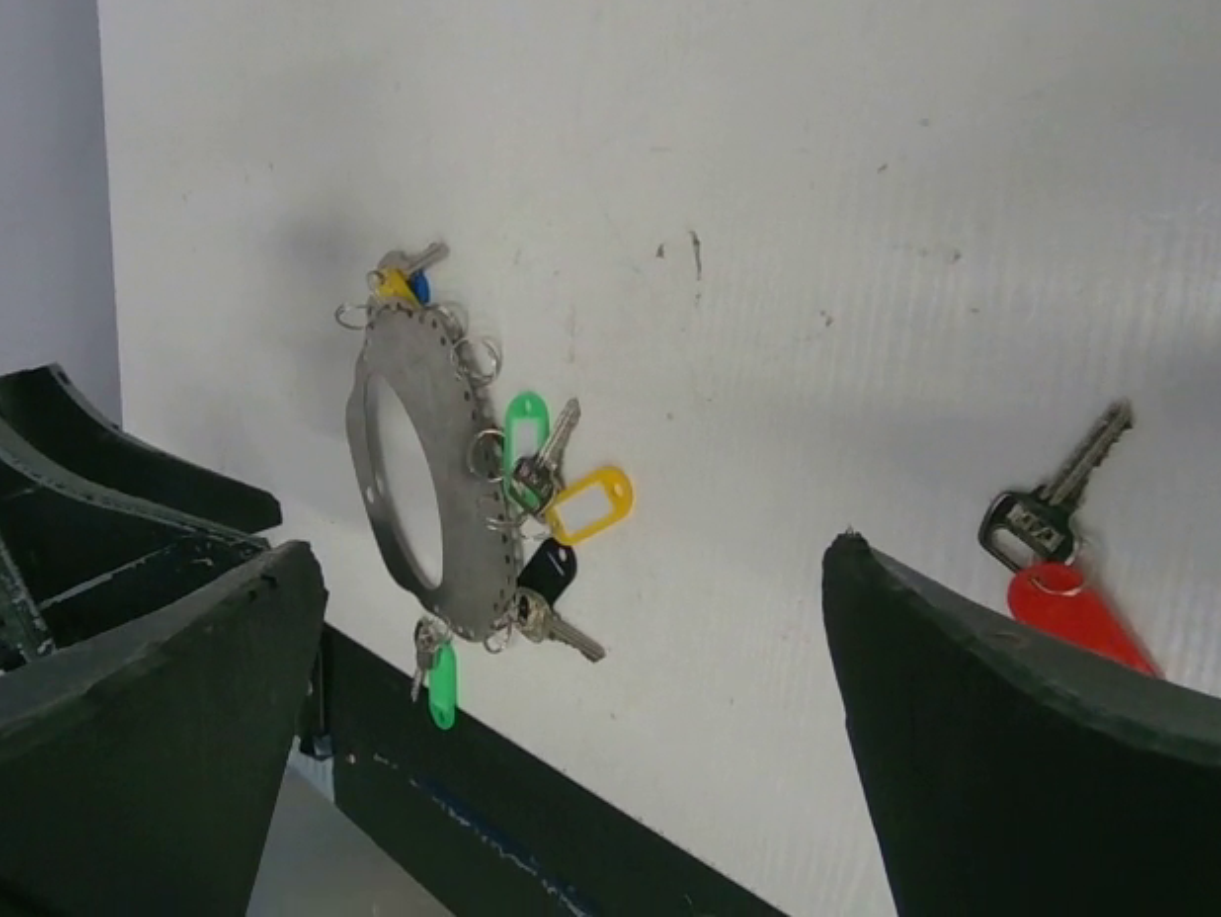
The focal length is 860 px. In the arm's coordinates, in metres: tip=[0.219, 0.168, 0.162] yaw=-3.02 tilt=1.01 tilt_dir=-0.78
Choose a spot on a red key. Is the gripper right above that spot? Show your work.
Red key: pixel (1056, 605)
Where the gripper would land: (917, 455)
Error right in the picture ≈ 0.041 m
Error up in the picture ≈ -0.035 m
Picture right, in the arm's axes = (cos(yaw), sin(yaw)) = (cos(-3.02), sin(-3.02)) = (-0.993, -0.121)
Picture up, in the arm's axes = (-sin(yaw), cos(yaw)) = (0.121, -0.993)
Move = error right · picture right + error up · picture up = 0.041 · (-0.993, -0.121) + (-0.035) · (0.121, -0.993) = (-0.045, 0.030) m
New position = tip + move = (0.219, 0.168) + (-0.045, 0.030) = (0.174, 0.198) m
Distance to move = √((-0.045)² + 0.030²) = 0.054 m
Lined up (within 0.02 m)? 0.054 ≥ 0.02, so no
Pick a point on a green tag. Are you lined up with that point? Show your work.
Green tag: pixel (445, 678)
Where the gripper would land: (917, 455)
Error right in the picture ≈ -0.238 m
Error up in the picture ≈ -0.142 m
Picture right, in the arm's axes = (cos(yaw), sin(yaw)) = (cos(-3.02), sin(-3.02)) = (-0.993, -0.121)
Picture up, in the arm's axes = (-sin(yaw), cos(yaw)) = (0.121, -0.993)
Move = error right · picture right + error up · picture up = -0.238 · (-0.993, -0.121) + (-0.142) · (0.121, -0.993) = (0.219, 0.170) m
New position = tip + move = (0.219, 0.168) + (0.219, 0.170) = (0.438, 0.338) m
Distance to move = √(0.219² + 0.170²) = 0.277 m
Lined up (within 0.02 m)? 0.277 ≥ 0.02, so no
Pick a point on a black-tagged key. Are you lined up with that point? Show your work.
Black-tagged key: pixel (550, 570)
Where the gripper would land: (917, 455)
Error right in the picture ≈ -0.158 m
Error up in the picture ≈ -0.067 m
Picture right, in the arm's axes = (cos(yaw), sin(yaw)) = (cos(-3.02), sin(-3.02)) = (-0.993, -0.121)
Picture up, in the arm's axes = (-sin(yaw), cos(yaw)) = (0.121, -0.993)
Move = error right · picture right + error up · picture up = -0.158 · (-0.993, -0.121) + (-0.067) · (0.121, -0.993) = (0.149, 0.086) m
New position = tip + move = (0.219, 0.168) + (0.149, 0.086) = (0.368, 0.254) m
Distance to move = √(0.149² + 0.086²) = 0.172 m
Lined up (within 0.02 m)? 0.172 ≥ 0.02, so no
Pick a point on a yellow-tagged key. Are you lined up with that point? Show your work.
Yellow-tagged key: pixel (591, 506)
Where the gripper would land: (917, 455)
Error right in the picture ≈ -0.133 m
Error up in the picture ≈ -0.035 m
Picture right, in the arm's axes = (cos(yaw), sin(yaw)) = (cos(-3.02), sin(-3.02)) = (-0.993, -0.121)
Picture up, in the arm's axes = (-sin(yaw), cos(yaw)) = (0.121, -0.993)
Move = error right · picture right + error up · picture up = -0.133 · (-0.993, -0.121) + (-0.035) · (0.121, -0.993) = (0.128, 0.051) m
New position = tip + move = (0.219, 0.168) + (0.128, 0.051) = (0.347, 0.219) m
Distance to move = √(0.128² + 0.051²) = 0.138 m
Lined up (within 0.02 m)? 0.138 ≥ 0.02, so no
